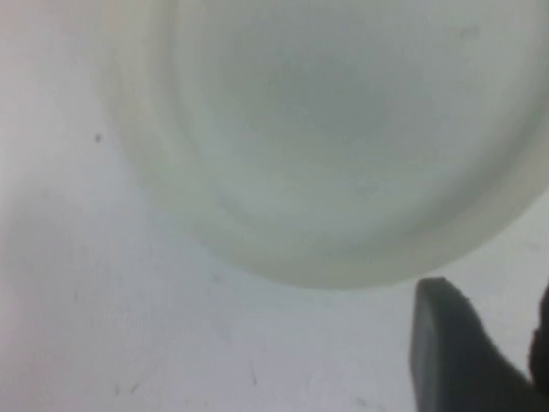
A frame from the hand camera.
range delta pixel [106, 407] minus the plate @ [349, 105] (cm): 8.1
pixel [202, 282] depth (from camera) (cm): 27.9
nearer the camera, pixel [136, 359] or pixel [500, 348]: pixel [500, 348]
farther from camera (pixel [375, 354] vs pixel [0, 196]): pixel [0, 196]
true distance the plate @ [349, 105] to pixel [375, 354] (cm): 9.6
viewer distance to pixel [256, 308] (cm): 26.6
